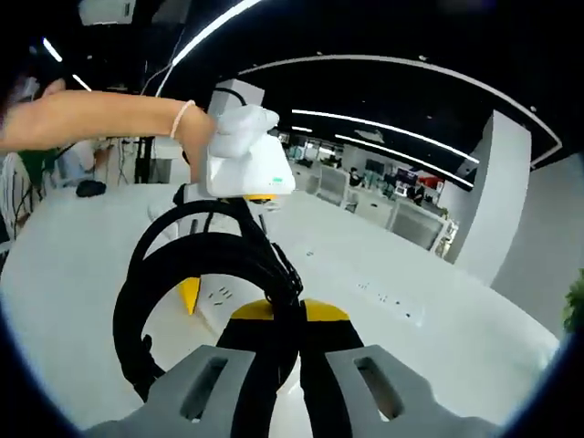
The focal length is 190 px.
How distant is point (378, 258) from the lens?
460mm

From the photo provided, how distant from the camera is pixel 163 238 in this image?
0.277 meters

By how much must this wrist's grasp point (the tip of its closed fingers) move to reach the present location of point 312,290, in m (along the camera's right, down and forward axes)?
(0.022, 0.053, 0.150)

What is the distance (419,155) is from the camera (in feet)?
12.959

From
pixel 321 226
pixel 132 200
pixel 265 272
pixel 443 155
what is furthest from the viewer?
pixel 443 155

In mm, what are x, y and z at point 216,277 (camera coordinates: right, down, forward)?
(-87, 69, 207)

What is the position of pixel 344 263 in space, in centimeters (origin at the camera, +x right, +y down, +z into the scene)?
(11.4, 9.4, 39.1)

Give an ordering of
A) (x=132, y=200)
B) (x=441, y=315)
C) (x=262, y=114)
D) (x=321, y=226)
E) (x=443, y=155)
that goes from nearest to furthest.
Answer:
1. (x=262, y=114)
2. (x=441, y=315)
3. (x=132, y=200)
4. (x=321, y=226)
5. (x=443, y=155)

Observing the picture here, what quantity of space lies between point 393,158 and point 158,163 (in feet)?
16.315

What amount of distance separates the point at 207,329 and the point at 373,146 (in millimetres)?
5249

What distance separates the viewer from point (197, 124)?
0.476 ft

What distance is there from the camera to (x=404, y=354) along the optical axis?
0.582 ft

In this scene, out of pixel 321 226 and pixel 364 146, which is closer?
pixel 321 226

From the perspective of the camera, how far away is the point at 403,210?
1.219m

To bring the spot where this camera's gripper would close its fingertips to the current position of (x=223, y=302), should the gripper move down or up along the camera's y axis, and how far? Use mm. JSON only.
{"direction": "down", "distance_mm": 30}

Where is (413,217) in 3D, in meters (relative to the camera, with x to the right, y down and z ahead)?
(0.876, -0.009, 1.174)

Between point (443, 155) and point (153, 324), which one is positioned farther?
point (443, 155)

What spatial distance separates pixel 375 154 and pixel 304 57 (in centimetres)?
308.6

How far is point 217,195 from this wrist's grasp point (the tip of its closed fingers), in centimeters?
10.1

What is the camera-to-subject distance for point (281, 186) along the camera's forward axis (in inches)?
5.97

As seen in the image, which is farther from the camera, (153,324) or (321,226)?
(321,226)

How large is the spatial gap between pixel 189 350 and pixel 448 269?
826 mm

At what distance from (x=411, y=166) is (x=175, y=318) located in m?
5.303

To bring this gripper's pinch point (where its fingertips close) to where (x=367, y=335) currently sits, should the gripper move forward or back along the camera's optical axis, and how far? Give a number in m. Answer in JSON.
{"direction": "forward", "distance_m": 0.080}

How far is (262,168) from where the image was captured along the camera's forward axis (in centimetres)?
14.0

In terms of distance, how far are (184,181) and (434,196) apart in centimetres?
503.2

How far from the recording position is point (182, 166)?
1733mm
